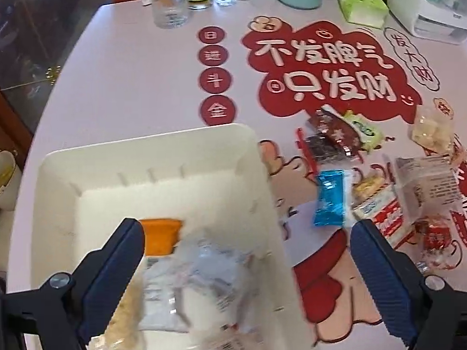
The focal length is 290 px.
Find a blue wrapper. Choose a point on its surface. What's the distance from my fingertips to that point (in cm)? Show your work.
Where the fingertips would meet: pixel (243, 220), depth ≈ 13.1 cm
Blue wrapper: pixel (329, 198), depth ≈ 31.7 cm
Forward = object depth − fingertip depth = 31.7 − 13.1 = 18.6 cm
Right of the fingertips ≈ 9.9 cm
Down from the fingertips ≈ 2.6 cm
Straight-line distance = √(forward² + right² + down²) = √(18.6² + 9.9² + 2.6²) = 21.2 cm
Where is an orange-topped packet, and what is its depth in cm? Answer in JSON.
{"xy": [162, 235], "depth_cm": 28.3}
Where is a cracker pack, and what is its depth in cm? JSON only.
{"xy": [121, 322], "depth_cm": 22.0}
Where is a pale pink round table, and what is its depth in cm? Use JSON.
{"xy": [135, 73], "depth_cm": 44.9}
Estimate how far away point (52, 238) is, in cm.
23.8
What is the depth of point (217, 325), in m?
0.25
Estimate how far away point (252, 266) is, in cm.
28.3
